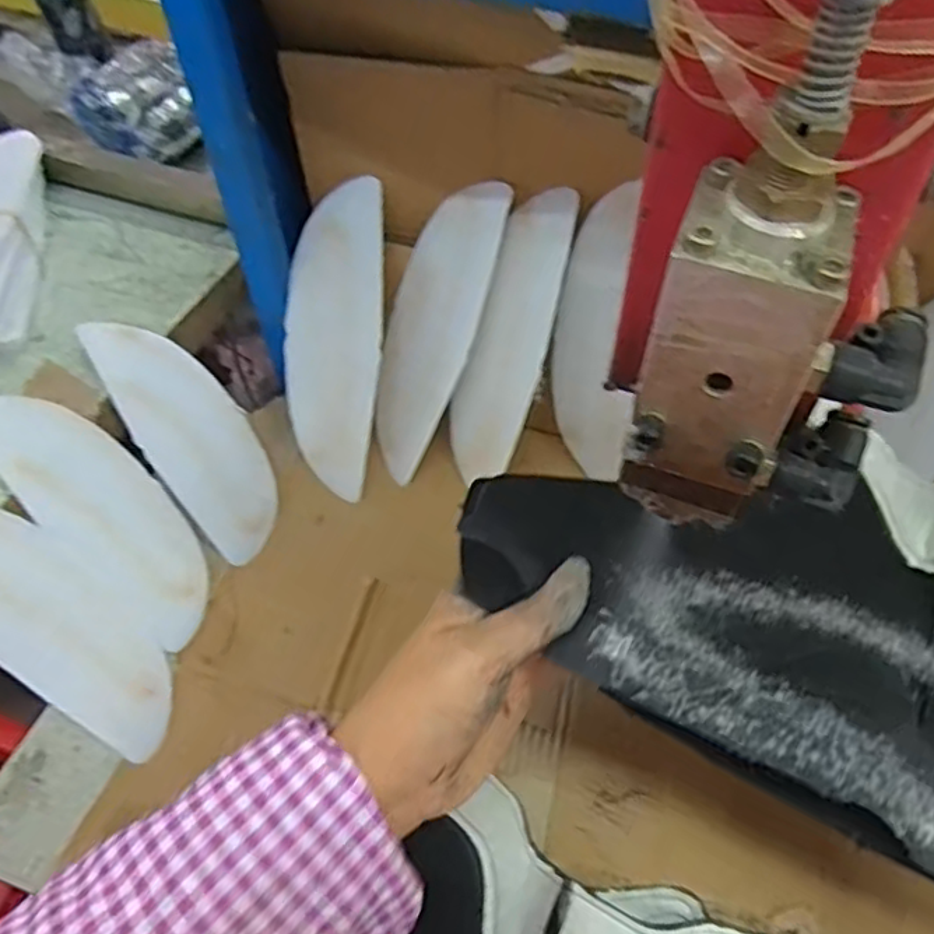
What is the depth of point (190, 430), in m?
0.571
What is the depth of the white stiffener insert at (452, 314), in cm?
55.6
